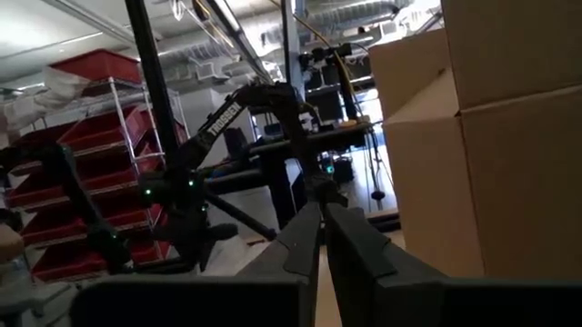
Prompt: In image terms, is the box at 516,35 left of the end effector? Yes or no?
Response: No.

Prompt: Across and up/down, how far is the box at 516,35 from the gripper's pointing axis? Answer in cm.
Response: 14.3 cm right / 6.8 cm up.

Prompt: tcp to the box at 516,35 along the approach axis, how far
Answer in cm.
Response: 12.2 cm forward.

